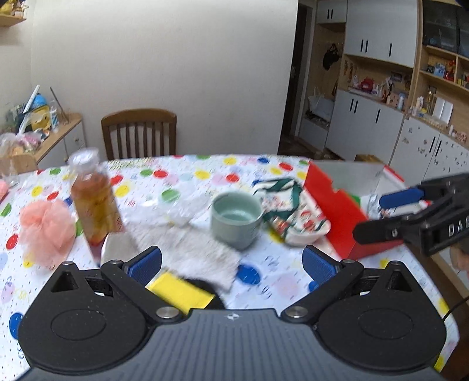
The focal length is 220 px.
Q: Using a camera frame where z increases straight out from the lens, is the z value of the green mug larger than that of the yellow sponge?
A: yes
Q: With two side-by-side cameras at this spot, which would have the bigger pixel offset between views: the yellow sponge or the green mug?
A: the yellow sponge
